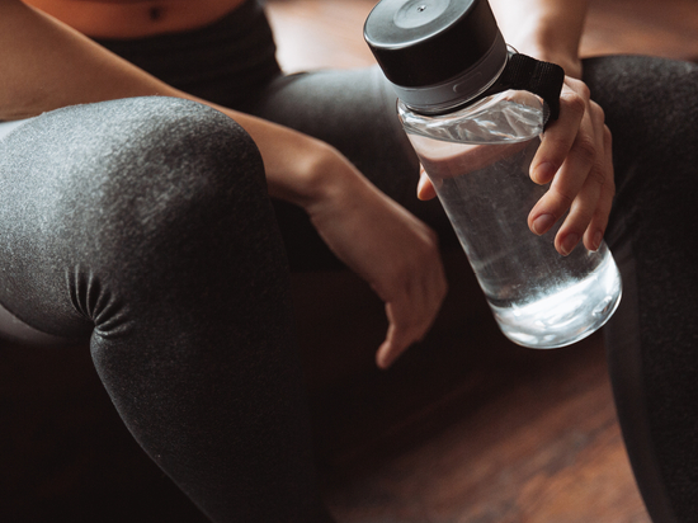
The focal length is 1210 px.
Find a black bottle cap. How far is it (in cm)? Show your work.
Position in the image: (432, 28)
Edges: (375, 56), (487, 1)
Size in the image = √((487 - 375)² + (56 - 1)²) = 125 px
Actual size ≈ 6.1 cm
Distance = focal length × actual size / size in the image = 1210 × 6.1 / 125 = 59.0 cm
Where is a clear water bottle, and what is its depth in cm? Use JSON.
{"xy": [486, 155], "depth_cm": 68.3}
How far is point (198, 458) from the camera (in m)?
0.65
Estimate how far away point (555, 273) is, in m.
0.71
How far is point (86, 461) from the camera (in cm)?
92.9
